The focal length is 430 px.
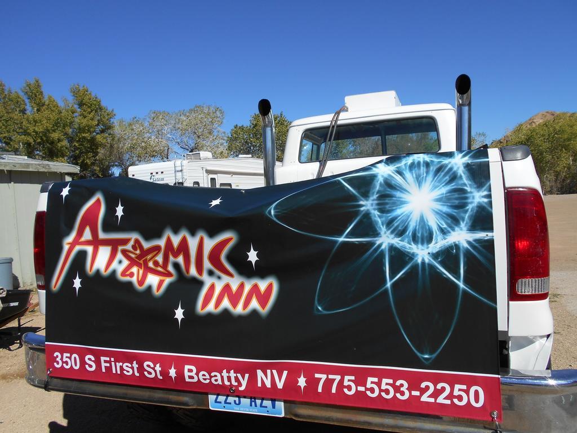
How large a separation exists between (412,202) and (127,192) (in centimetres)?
153

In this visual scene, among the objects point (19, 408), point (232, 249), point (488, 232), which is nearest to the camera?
point (488, 232)

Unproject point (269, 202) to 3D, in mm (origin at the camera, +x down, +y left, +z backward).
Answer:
(-71, 94, -2137)

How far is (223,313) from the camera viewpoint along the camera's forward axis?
216 centimetres

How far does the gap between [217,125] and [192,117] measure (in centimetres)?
206

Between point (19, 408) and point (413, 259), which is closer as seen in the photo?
point (413, 259)

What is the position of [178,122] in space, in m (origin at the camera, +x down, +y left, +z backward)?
(-7.79, 9.09, -35.56)

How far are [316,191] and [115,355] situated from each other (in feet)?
4.67

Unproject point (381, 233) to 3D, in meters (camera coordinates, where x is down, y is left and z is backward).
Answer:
(0.08, -0.42, -1.95)

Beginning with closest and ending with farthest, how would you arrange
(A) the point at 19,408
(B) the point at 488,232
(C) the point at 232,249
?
(B) the point at 488,232 → (C) the point at 232,249 → (A) the point at 19,408

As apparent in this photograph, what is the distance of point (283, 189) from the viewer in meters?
2.20

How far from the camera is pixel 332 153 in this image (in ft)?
14.7

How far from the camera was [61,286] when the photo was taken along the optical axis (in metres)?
2.51

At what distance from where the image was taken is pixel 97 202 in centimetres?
246

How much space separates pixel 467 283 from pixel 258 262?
0.96m

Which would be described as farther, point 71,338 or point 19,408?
point 19,408

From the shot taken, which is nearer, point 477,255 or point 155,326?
point 477,255

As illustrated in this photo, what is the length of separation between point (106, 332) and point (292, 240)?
1198 millimetres

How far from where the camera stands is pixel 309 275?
206 cm

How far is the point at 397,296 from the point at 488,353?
0.43 m

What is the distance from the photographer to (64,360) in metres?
2.47

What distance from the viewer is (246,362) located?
6.94ft

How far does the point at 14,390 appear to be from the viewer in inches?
167
